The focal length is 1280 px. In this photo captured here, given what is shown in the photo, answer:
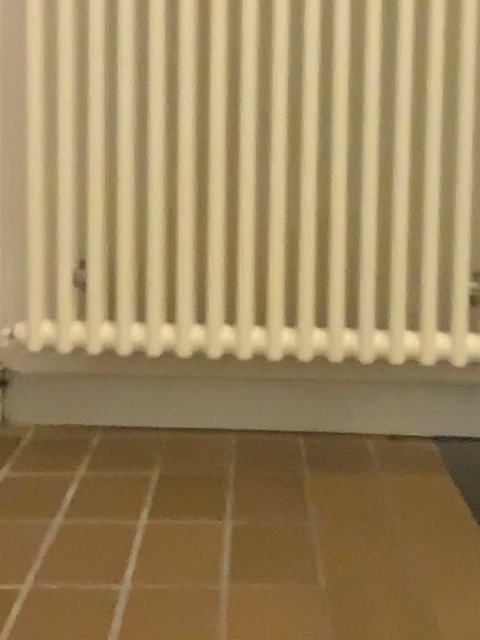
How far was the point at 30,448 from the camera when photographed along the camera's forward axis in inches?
75.5

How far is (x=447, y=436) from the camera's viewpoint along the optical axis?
76.3 inches

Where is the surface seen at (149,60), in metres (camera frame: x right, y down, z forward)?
(-0.14, -0.39, 1.90)

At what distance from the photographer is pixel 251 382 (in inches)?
80.0

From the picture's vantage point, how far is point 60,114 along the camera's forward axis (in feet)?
6.33

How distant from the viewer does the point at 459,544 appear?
150cm

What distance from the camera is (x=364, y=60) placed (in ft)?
6.13

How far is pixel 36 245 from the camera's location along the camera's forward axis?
1.97 m

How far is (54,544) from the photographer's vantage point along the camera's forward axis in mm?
1502

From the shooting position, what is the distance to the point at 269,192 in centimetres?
194

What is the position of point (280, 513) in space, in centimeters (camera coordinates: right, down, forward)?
(5, 24, 162)

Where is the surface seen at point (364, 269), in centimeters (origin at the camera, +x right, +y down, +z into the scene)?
(19, -8, 193)
